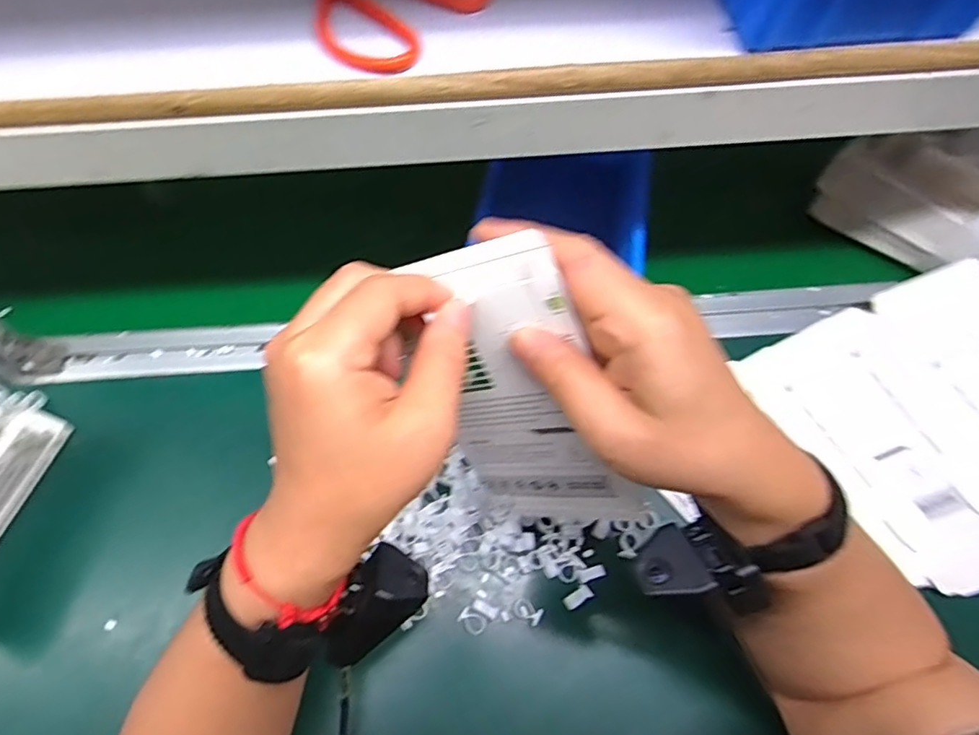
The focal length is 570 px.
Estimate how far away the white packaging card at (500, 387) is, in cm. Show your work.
Endpoints: (471, 244), (574, 521)
Real size ≈ 14.2 cm
Size in pixels = sqrt((574 - 471)^2 + (521 - 244)^2) = 296 px
Depth = focal length * real size / size in pixels = 570 * 14.2 / 296 = 27.3 cm
